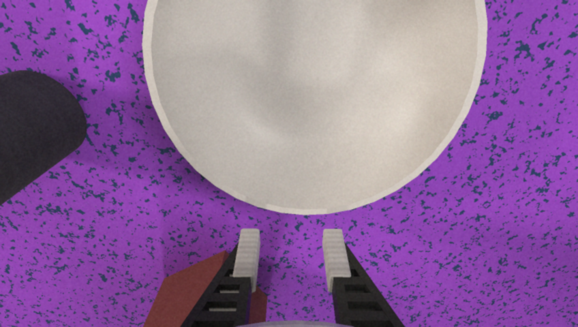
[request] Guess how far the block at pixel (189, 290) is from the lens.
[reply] 18.7 cm
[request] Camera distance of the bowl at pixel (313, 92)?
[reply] 15.1 cm
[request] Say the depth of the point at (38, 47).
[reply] 14.5 cm
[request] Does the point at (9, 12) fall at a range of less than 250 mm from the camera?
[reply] yes
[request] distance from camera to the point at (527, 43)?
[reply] 14.4 cm
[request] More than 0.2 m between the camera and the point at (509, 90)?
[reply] no
